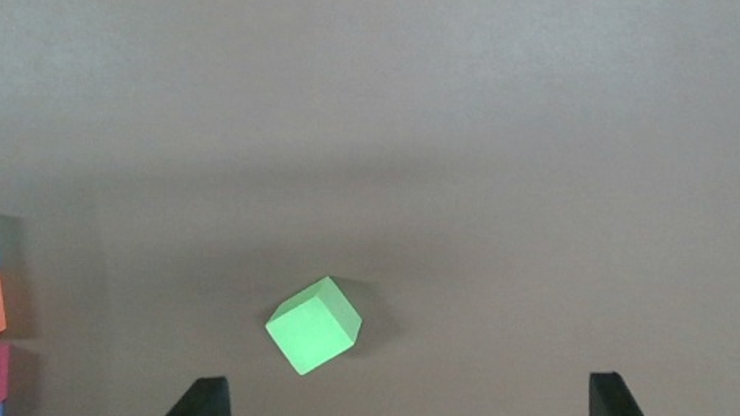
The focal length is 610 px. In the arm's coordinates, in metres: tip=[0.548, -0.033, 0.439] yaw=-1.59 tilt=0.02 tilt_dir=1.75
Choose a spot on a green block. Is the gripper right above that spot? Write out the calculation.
Green block: pixel (312, 328)
Going straight down, the gripper lands at: (447, 166)
Error right in the picture: about -0.125 m
Error up in the picture: about -0.140 m
Picture right, in the arm's axes = (cos(yaw), sin(yaw)) = (cos(-1.59), sin(-1.59)) = (-0.019, -1.000)
Picture up, in the arm's axes = (-sin(yaw), cos(yaw)) = (1.000, -0.019)
Move = error right * picture right + error up * picture up = -0.125 * (-0.019, -1.000) + (-0.140) * (1.000, -0.019) = (-0.138, 0.128) m
New position = tip + move = (0.548, -0.033) + (-0.138, 0.128) = (0.410, 0.095) m
Length of the move = sqrt((-0.138)^2 + 0.128^2) = 0.188 m
Lined up (within 0.02 m)? 0.188 >= 0.02, so no
